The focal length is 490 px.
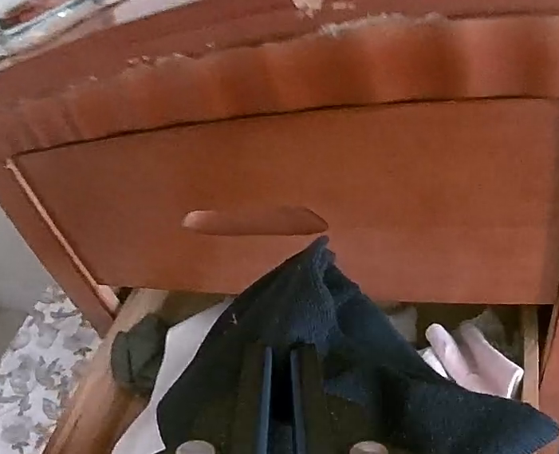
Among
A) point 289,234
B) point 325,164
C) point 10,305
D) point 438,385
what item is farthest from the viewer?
point 10,305

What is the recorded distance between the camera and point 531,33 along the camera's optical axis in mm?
173

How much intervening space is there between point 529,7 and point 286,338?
0.14 m

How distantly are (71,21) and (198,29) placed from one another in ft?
0.45

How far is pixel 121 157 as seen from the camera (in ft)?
1.01

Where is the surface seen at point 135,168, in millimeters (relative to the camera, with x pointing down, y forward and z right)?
(-39, 313, -95)

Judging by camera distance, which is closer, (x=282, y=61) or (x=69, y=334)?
(x=282, y=61)

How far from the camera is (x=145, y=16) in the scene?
20.4 centimetres

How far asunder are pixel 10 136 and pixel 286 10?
24.7 cm

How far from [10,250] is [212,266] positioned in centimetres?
122.4

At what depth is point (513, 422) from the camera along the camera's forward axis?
10.8 cm

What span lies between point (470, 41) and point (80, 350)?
781 mm

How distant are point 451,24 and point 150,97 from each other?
16.5 cm

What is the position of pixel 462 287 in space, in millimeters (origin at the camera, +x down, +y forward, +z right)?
(39, 300, 119)

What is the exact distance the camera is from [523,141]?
21.6cm

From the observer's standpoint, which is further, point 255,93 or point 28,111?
point 28,111

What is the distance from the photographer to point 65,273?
0.43m

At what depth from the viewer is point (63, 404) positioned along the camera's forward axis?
69.3cm

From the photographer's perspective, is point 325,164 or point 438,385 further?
point 325,164

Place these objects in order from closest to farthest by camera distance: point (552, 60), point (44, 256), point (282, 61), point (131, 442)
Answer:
point (552, 60)
point (282, 61)
point (131, 442)
point (44, 256)

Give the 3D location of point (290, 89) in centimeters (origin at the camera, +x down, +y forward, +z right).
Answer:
(-6.8, 23.5, 0.6)

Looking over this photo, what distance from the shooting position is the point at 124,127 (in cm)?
28.6

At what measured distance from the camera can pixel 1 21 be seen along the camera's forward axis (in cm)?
28.2
